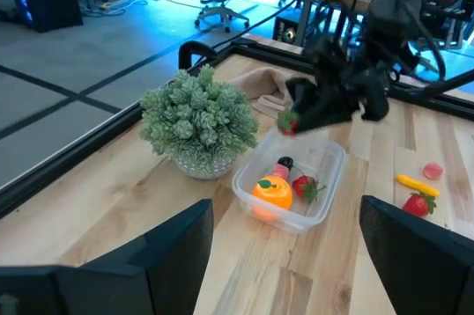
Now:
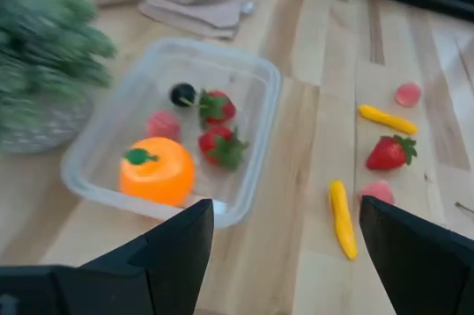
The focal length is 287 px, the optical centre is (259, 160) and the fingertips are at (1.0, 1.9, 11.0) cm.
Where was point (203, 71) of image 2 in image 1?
[295, 146]
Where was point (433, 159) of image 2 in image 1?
[451, 214]
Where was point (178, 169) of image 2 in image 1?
[285, 193]
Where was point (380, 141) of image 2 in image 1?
[410, 196]
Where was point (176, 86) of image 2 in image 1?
[281, 157]
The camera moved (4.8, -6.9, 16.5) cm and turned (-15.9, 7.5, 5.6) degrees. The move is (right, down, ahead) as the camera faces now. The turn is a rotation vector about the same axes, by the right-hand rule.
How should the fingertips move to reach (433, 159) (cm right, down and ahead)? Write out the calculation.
Match in image 1: (451, 214)
Lens distortion: small
Corrected for the turn = (451, 214) rotated by (15.9, -7.5, -5.6) degrees = (400, 117)
Disparity in y = 117 - 159 = -42 px
Pixels from centre = 117 - 160 = -43 px
Depth = (focal length × move down - pixels from centre × move ahead) / disparity = (287 × (-6.9) - (-43) × 16.5) / (-42) = (-1980.3 - (-709.5)) / (-42) = -1270.8 / (-42) = 30.3 cm
Right of the camera ≈ 18.6 cm
Down from the camera ≈ -0.1 cm
Offset = (right, down, depth) - fingertips = (18.6, -0.1, 30.3) - (1.0, 1.9, 11.0) = (17.6, -2.0, 19.3) cm
Would closing now pinch that exact spot? no
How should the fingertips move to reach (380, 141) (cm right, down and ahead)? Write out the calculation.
Match in image 1: (410, 196)
Lens distortion: small
Corrected for the turn = (410, 196) rotated by (15.9, -7.5, -5.6) degrees = (365, 104)
Disparity in y = 104 - 141 = -37 px
Pixels from centre = 104 - 160 = -56 px
Depth = (focal length × move down - pixels from centre × move ahead) / disparity = (287 × (-6.9) - (-56) × 16.5) / (-37) = (-1980.3 - (-924)) / (-37) = -1056.3 / (-37) = 28.5 cm
Right of the camera = (x - centre x) × depth / focal length = (380 - 259) × 28.5 / 287 = 12.0 cm
Down from the camera = (y - centre y) × depth / focal length = (141 - 160) × 28.5 / 287 = -1.9 cm
Offset = (right, down, depth) - fingertips = (12.0, -1.9, 28.5) - (1.0, 1.9, 11.0) = (11.0, -3.8, 17.5) cm
Would closing now pinch that exact spot? no
